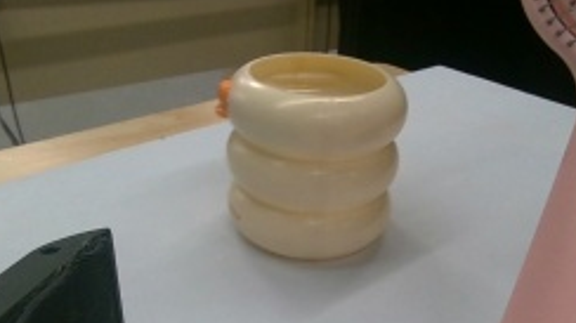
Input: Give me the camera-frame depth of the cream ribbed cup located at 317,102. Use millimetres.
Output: ~256mm
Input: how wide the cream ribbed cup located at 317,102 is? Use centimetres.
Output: ~10cm
